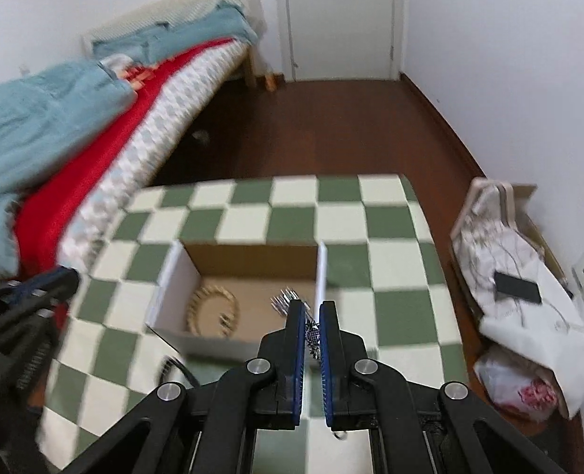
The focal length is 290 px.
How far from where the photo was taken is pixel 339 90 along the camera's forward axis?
1910mm

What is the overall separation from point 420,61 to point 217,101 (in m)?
1.496

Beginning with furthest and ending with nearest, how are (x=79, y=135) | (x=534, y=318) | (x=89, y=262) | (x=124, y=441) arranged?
(x=79, y=135), (x=534, y=318), (x=89, y=262), (x=124, y=441)

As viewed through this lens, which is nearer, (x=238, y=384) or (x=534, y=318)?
(x=238, y=384)

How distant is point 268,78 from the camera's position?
1.983 meters

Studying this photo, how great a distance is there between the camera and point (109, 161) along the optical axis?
0.609 meters

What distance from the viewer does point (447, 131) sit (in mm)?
1350

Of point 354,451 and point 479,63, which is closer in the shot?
point 354,451

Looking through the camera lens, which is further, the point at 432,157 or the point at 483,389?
the point at 432,157

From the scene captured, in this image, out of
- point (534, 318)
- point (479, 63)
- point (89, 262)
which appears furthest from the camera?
point (479, 63)

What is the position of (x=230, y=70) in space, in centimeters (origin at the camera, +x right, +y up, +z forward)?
(-34.1, 89.1, 135.8)

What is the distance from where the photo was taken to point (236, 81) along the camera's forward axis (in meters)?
2.113

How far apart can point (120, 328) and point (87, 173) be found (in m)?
0.433

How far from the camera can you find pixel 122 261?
42.8 centimetres

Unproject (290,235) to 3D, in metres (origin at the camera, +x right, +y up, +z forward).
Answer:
(-0.002, 0.002, 0.429)

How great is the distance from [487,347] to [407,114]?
1.445 metres

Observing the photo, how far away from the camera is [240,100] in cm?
193.7

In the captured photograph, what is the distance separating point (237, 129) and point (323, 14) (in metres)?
1.126

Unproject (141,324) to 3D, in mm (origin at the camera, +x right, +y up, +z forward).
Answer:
(-208, -119, 350)

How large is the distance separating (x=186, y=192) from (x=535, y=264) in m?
0.885

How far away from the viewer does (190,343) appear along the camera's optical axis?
0.935 feet

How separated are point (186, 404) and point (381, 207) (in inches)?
17.05

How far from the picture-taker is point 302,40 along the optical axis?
72.05 inches
